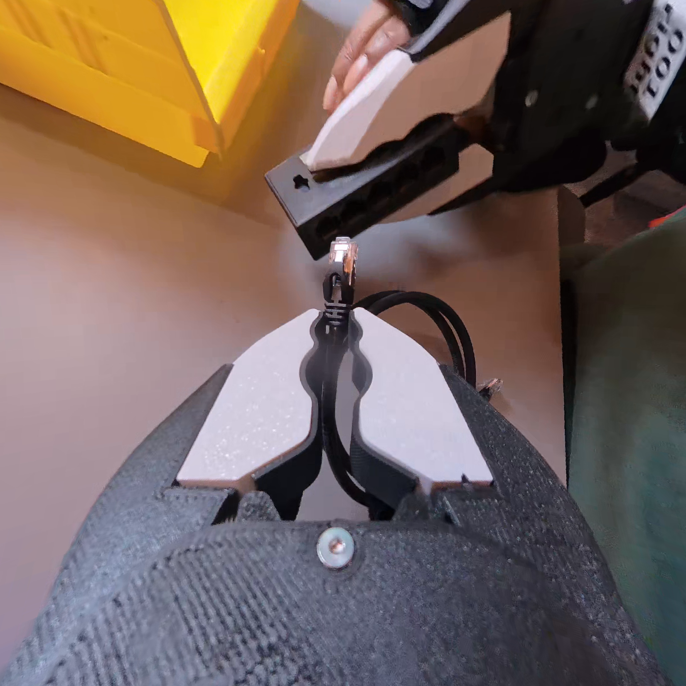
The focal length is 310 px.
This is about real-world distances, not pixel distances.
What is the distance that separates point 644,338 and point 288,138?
0.955 ft

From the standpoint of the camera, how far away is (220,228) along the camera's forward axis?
7.65 inches

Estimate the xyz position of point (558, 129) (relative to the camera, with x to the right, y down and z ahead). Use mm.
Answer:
(110, -110, 160)

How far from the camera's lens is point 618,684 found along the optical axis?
1.56 inches

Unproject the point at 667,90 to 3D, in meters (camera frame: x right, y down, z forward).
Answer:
(0.130, -0.102, 0.125)

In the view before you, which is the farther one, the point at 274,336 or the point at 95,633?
the point at 274,336

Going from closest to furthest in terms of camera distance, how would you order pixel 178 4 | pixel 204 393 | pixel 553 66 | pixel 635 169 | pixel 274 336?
pixel 204 393, pixel 274 336, pixel 553 66, pixel 178 4, pixel 635 169

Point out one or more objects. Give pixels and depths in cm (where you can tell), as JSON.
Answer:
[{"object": "grey table", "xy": [88, 285], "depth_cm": 16.7}, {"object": "black switch", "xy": [362, 193], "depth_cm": 13.6}, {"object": "black ethernet cord", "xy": [454, 337]}, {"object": "yellow bin", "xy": [100, 53], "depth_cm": 12.7}]

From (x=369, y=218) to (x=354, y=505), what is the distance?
163mm

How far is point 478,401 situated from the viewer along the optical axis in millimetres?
84

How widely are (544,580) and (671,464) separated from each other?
233 mm

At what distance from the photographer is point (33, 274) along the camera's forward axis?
0.524ft

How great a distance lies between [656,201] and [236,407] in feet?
7.757

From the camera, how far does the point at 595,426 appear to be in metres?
0.234

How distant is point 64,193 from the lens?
17.1cm

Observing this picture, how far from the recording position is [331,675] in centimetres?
3.9

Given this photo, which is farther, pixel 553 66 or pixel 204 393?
pixel 553 66

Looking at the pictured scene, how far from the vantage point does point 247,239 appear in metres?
0.198
